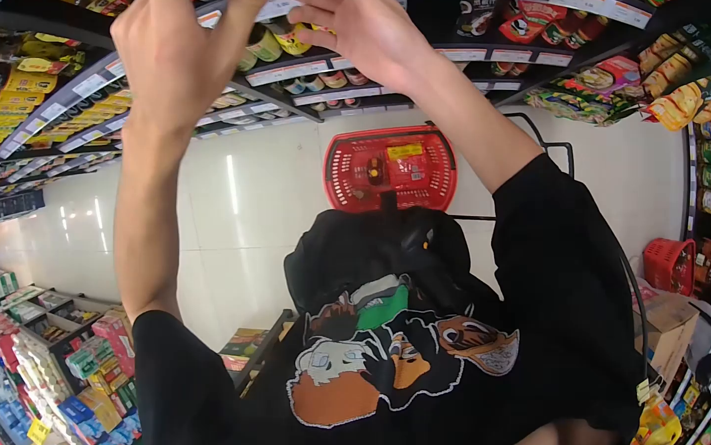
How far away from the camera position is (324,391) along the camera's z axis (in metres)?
0.23

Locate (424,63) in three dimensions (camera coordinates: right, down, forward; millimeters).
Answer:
(63, -140, 240)

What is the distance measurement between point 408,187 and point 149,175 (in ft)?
3.81

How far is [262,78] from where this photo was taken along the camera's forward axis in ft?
1.97

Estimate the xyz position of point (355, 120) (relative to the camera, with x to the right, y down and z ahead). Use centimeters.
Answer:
(0.4, -44.5, 128.9)

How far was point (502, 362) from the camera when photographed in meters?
0.24

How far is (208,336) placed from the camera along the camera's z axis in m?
1.45

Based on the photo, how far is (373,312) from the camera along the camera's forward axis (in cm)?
34.4

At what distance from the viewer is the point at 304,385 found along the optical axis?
242 millimetres

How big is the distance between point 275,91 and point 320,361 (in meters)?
0.78

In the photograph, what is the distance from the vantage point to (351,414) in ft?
0.68

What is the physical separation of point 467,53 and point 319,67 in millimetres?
320

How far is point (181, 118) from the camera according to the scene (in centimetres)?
16.1

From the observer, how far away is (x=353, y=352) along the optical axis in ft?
0.94

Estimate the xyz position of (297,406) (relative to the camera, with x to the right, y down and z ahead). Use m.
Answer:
(-0.046, 0.154, 0.218)
